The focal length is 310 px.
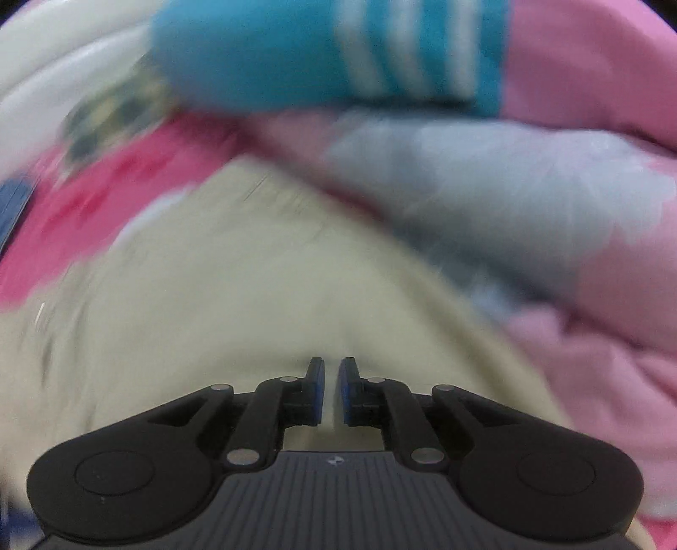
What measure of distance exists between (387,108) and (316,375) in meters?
0.135

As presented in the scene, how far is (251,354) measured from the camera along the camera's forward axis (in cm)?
14.8

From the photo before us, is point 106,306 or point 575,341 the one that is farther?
point 106,306

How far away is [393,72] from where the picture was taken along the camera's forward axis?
0.122 meters

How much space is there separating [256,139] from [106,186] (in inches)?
7.92

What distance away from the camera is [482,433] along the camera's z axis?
6.1cm

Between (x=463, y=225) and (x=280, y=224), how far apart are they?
126 mm

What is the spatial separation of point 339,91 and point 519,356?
0.532 ft

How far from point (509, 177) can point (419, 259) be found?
0.074 meters

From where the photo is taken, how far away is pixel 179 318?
6.39 inches

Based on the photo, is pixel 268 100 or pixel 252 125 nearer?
pixel 268 100

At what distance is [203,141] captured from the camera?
334 mm

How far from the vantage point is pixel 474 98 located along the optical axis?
112 millimetres

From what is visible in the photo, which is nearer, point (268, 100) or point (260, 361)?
point (260, 361)

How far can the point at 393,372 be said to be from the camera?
14.1 centimetres

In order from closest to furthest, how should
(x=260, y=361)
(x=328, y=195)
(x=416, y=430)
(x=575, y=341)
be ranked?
(x=416, y=430) < (x=575, y=341) < (x=260, y=361) < (x=328, y=195)

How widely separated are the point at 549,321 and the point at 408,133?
0.366 feet

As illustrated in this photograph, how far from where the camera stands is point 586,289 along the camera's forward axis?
0.333ft

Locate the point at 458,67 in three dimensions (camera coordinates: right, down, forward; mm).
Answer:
(52, -94, 103)

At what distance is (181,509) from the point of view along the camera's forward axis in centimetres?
3.9

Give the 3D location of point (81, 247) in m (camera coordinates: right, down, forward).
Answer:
(-0.245, -0.041, 0.232)

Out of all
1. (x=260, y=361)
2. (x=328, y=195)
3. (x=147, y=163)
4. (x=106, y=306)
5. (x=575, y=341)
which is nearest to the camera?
(x=575, y=341)

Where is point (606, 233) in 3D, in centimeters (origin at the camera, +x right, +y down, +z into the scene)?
(10.5, -2.2, 8.8)
